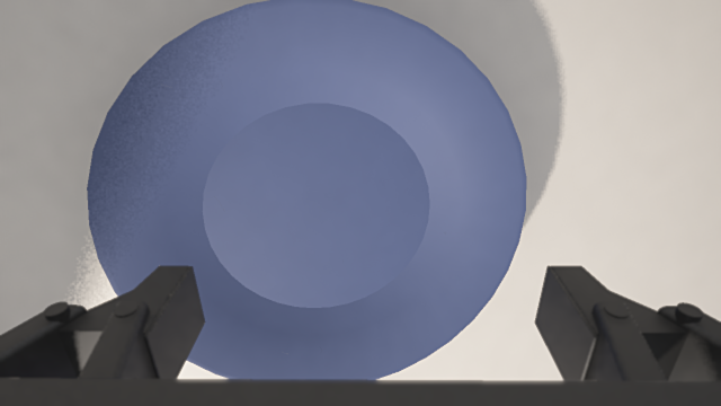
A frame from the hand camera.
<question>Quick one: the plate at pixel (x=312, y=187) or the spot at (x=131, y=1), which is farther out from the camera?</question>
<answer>the plate at pixel (x=312, y=187)</answer>
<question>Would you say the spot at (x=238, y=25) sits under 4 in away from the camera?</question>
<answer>nope</answer>
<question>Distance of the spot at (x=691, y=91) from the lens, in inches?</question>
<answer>8.9 in</answer>
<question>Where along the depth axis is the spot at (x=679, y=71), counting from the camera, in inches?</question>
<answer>8.7 in</answer>
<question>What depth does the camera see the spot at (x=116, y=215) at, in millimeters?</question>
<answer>194 mm</answer>
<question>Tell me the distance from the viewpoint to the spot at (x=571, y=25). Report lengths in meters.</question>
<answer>0.204 m</answer>
